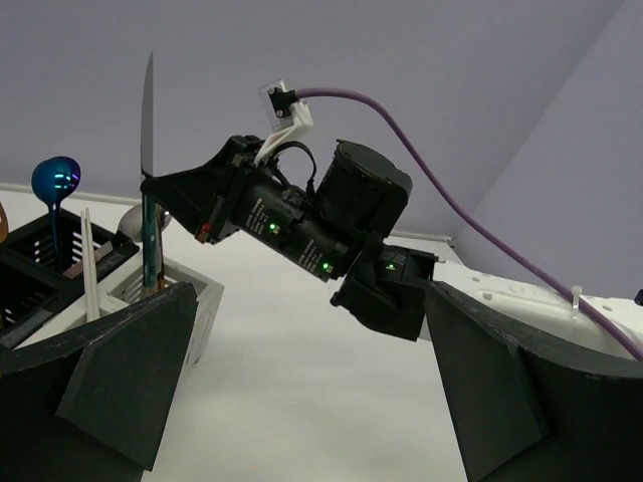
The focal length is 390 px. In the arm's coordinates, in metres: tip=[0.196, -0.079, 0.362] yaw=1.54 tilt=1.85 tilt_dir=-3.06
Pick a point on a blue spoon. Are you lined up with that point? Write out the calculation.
Blue spoon: at (56, 175)
Going straight down, the gripper lands: below the image
Offset right in the image ≈ -0.246 m
Offset up in the image ≈ 0.290 m
Image right, in the arm's axes = (cos(yaw), sin(yaw)) = (cos(1.54), sin(1.54)) = (0.031, 1.000)
Image up, in the arm's axes = (-sin(yaw), cos(yaw)) = (-1.000, 0.031)
Move = offset right * image right + offset up * image up = -0.246 * (0.031, 1.000) + 0.290 * (-1.000, 0.031) = (-0.298, -0.237) m
New position = tip + move = (0.196, -0.079) + (-0.298, -0.237) = (-0.102, -0.316) m
Distance to move = sqrt((-0.298)^2 + (-0.237)^2) = 0.381 m
Lined up (within 0.02 m)? 0.381 >= 0.02, so no
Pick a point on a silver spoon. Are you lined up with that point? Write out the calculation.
Silver spoon: at (131, 225)
Going straight down, the gripper lands: below the image
Offset right in the image ≈ -0.154 m
Offset up in the image ≈ 0.270 m
Image right, in the arm's axes = (cos(yaw), sin(yaw)) = (cos(1.54), sin(1.54)) = (0.031, 1.000)
Image up, in the arm's axes = (-sin(yaw), cos(yaw)) = (-1.000, 0.031)
Move = offset right * image right + offset up * image up = -0.154 * (0.031, 1.000) + 0.270 * (-1.000, 0.031) = (-0.275, -0.146) m
New position = tip + move = (0.196, -0.079) + (-0.275, -0.146) = (-0.079, -0.225) m
Distance to move = sqrt((-0.275)^2 + (-0.146)^2) = 0.311 m
Lined up (within 0.02 m)? 0.311 >= 0.02, so no
